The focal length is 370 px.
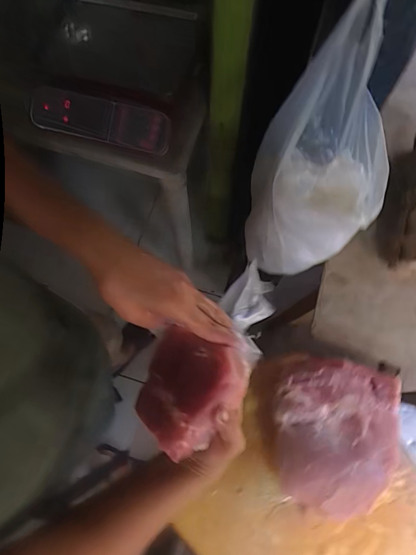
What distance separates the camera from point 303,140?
1.984 feet

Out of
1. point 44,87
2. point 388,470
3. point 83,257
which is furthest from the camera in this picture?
point 44,87

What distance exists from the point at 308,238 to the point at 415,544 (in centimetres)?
48.3

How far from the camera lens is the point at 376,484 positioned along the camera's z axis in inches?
18.15

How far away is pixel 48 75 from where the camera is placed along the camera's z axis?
0.78 m

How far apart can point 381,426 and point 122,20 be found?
1177 millimetres

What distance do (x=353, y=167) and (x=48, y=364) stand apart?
1.567ft

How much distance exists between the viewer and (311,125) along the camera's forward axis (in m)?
0.58

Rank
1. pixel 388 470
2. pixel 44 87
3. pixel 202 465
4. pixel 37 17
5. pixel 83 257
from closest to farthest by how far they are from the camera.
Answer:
pixel 83 257
pixel 202 465
pixel 388 470
pixel 44 87
pixel 37 17

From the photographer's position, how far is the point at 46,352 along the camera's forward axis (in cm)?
35.8

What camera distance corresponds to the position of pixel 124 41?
43.10 inches

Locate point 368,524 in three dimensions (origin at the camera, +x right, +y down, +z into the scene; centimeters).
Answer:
(24.5, 37.6, 56.5)

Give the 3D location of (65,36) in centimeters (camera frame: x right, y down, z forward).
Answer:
(-42.2, -71.6, 110.2)

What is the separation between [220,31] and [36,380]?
946 millimetres

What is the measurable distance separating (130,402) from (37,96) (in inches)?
40.58

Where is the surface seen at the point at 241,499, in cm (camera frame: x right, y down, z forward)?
(5.2, 33.8, 56.6)

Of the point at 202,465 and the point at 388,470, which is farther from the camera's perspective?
the point at 388,470

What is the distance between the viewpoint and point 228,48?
3.167 ft

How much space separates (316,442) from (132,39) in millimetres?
1146

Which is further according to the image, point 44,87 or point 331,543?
point 44,87

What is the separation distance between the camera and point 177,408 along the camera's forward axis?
373 mm

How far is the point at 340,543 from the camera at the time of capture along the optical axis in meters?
0.55

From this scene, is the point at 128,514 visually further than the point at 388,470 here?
No
